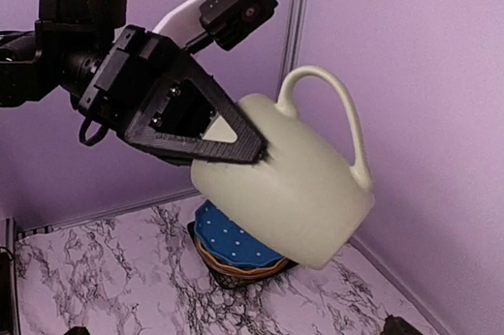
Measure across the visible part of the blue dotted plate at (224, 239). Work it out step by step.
Physical size: about 16.4 cm
Edges: (195, 216), (262, 266)
Size in the image = sqrt((262 - 195)^2 + (266 - 216)^2) = 84 px
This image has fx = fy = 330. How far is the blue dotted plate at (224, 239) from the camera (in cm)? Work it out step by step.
Distance = focal length * physical size / size in the image = 330 * 16.4 / 84 = 64.4 cm
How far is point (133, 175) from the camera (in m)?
0.811
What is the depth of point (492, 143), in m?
0.422
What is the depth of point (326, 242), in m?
0.175
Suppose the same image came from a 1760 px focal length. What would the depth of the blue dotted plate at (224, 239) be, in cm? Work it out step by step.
Distance = focal length * physical size / size in the image = 1760 * 16.4 / 84 = 343.6 cm
